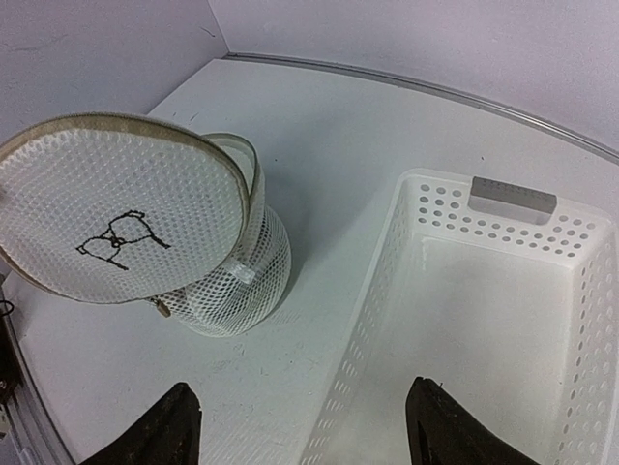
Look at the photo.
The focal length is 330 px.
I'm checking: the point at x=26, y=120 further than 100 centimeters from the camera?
no
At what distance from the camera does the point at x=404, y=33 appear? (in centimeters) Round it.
45 centimeters
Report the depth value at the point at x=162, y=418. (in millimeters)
71 millimeters
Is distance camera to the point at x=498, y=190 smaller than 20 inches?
yes
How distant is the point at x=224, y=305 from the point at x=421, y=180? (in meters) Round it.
0.20 meters
